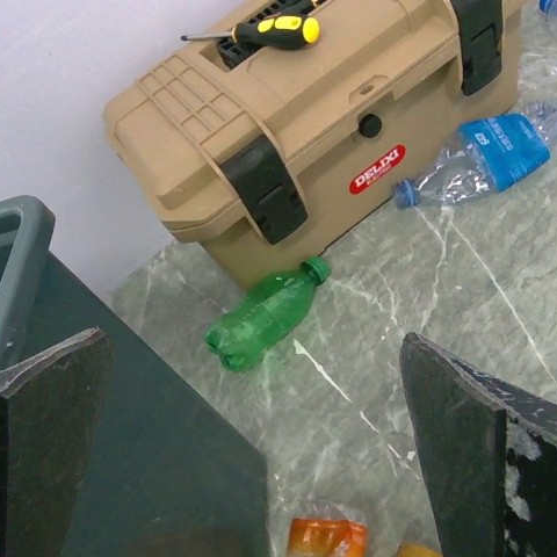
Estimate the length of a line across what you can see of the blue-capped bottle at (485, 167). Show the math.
Real size ~ 8.7 cm
Endpoints: (471, 122), (494, 193)
Size in pixels = sqrt((494 - 471)**2 + (193 - 122)**2) = 75 px
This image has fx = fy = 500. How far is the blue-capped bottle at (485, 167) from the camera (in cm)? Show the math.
Distance = focal length * real size / size in pixels = 500 * 8.7 / 75 = 58.0 cm
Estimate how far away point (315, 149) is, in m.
0.462
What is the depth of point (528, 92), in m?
0.619
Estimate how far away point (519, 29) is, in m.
0.517
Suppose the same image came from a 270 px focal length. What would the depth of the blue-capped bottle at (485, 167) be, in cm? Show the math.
Distance = focal length * real size / size in pixels = 270 * 8.7 / 75 = 31.3 cm
